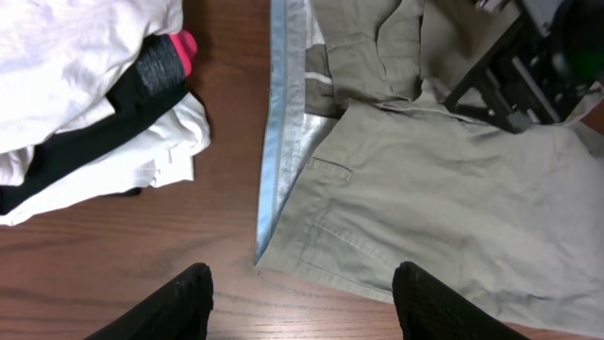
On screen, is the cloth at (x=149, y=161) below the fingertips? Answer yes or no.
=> no
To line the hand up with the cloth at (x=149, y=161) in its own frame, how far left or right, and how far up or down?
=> 0.150 m to the left and 0.051 m down
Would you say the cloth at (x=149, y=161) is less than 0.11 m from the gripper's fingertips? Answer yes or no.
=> no
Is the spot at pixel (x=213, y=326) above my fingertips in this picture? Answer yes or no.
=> no
